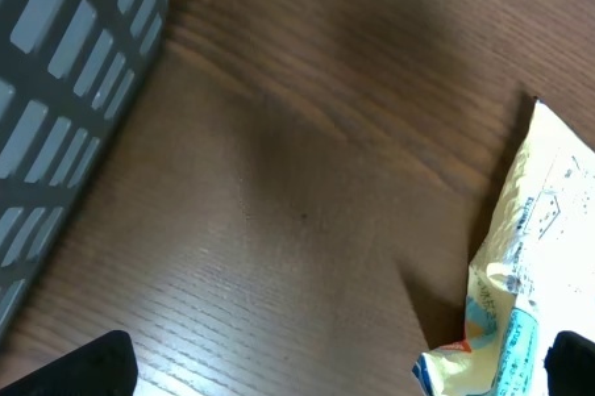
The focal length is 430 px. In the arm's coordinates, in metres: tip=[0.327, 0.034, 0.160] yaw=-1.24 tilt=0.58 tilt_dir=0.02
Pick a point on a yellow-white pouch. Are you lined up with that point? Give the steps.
Yellow-white pouch: at (575, 237)
Spot straight below the gripper: (281, 285)
Error right in the image ≈ 0.166 m
Error up in the image ≈ 0.031 m
Image right, in the arm's axes = (cos(yaw), sin(yaw)) = (cos(-1.24), sin(-1.24)) = (0.325, -0.946)
Image up, in the arm's axes = (-sin(yaw), cos(yaw)) = (0.946, 0.325)
Move = error right × image right + error up × image up = 0.166 × (0.325, -0.946) + 0.031 × (0.946, 0.325) = (0.083, -0.147) m
New position = tip + move = (0.327, 0.034) + (0.083, -0.147) = (0.410, -0.113) m
Length of the move = √(0.083² + (-0.147)²) = 0.169 m
Lined up (within 0.02 m)? 0.169 ≥ 0.02, so no
